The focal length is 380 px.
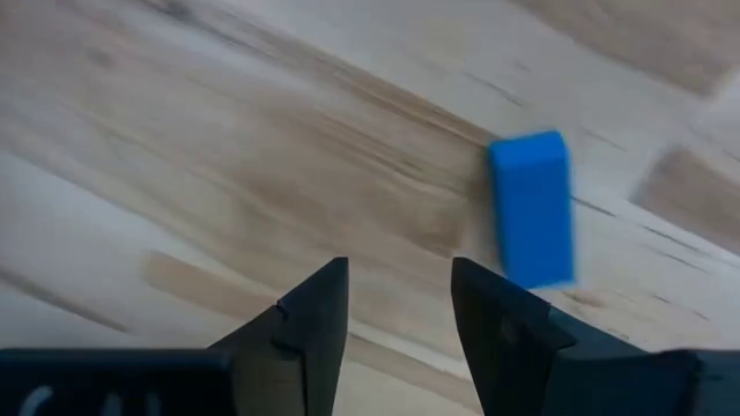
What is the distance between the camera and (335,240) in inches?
5.29

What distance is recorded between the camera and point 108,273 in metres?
0.15

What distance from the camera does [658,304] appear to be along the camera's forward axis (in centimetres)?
13.4

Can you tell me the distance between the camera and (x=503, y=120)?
115 millimetres

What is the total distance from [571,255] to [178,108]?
0.14m

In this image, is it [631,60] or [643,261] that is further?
[643,261]

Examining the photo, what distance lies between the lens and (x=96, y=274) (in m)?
0.15

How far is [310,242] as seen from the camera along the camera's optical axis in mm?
135

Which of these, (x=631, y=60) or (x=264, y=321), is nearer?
(x=264, y=321)

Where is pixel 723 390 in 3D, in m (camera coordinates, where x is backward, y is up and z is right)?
(-0.037, -0.018, 0.035)

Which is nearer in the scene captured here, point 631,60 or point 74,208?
point 631,60

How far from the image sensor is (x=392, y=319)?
14.5cm

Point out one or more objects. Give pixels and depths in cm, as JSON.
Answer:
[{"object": "blue eraser", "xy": [532, 208], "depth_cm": 12.0}]

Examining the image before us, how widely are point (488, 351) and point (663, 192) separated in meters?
0.09

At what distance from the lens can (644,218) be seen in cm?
12.3

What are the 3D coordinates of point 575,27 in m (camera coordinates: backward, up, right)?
(-0.104, 0.052, 0.057)

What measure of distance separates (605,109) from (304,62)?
9.1 cm
